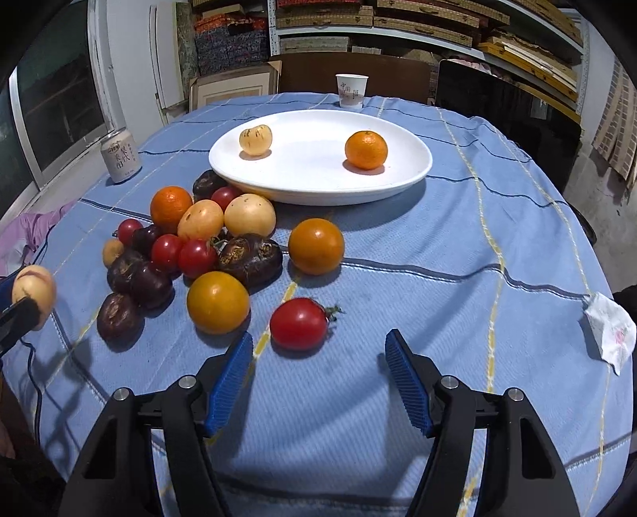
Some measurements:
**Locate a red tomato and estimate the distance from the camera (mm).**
(299, 323), 123 mm

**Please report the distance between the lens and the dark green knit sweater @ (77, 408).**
No dark green knit sweater in view, so I can't say.

